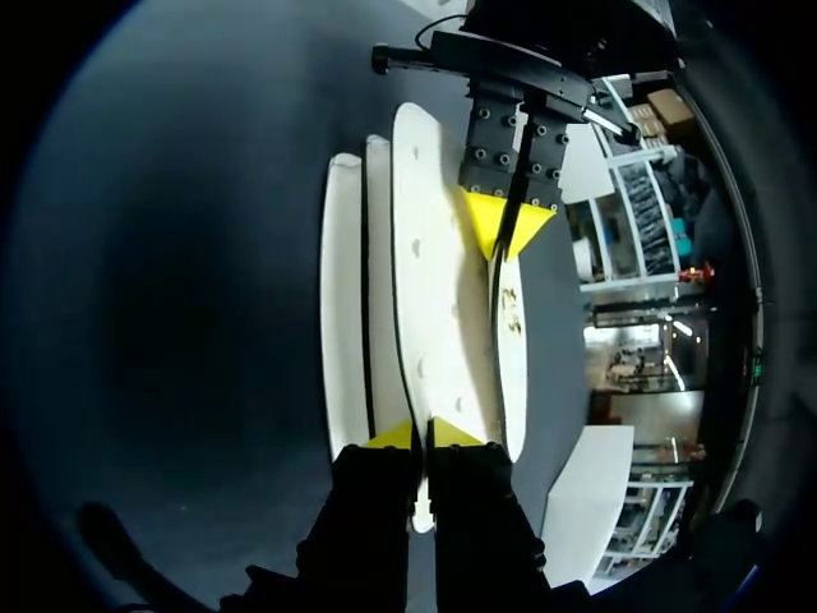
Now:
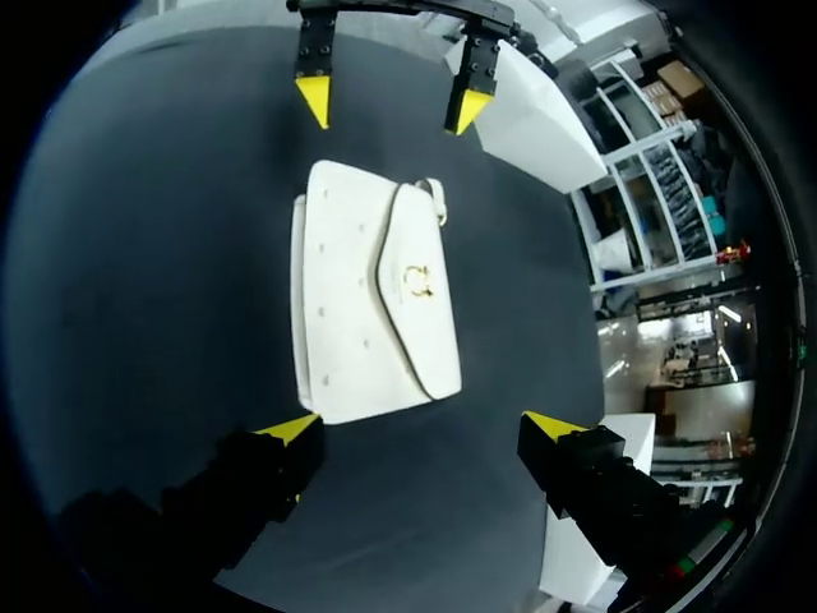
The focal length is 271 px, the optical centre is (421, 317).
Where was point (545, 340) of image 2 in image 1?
[553, 357]
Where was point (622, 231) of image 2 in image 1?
[585, 240]
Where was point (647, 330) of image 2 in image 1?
[593, 334]
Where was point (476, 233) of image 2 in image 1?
hidden
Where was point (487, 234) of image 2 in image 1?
hidden
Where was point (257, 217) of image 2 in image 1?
[265, 172]
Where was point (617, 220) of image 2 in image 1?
[577, 228]
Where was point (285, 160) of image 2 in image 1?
[314, 98]
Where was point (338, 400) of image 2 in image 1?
hidden
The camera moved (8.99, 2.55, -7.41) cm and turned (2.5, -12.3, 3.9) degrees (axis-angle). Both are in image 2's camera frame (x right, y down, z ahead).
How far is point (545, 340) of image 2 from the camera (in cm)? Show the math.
Match in image 1: (553, 357)
Lens distortion: too large to triangulate
Depth by eye ≈ 41.1 cm
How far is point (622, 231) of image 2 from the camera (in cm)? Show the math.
Match in image 1: (585, 240)
Lens distortion: too large to triangulate
Depth by eye ≈ 181.6 cm
